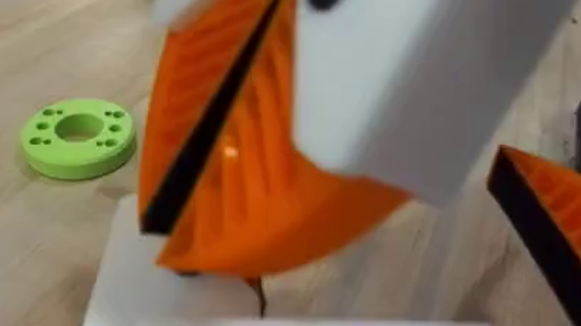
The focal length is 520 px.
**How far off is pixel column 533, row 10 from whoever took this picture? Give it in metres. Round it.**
0.10 m

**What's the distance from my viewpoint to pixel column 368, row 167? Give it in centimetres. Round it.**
10 cm

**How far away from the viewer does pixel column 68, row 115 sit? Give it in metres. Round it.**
0.42 m

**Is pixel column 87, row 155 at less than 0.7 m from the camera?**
Yes

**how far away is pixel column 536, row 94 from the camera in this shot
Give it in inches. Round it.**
23 in

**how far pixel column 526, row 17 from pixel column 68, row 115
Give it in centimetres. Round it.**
40 cm

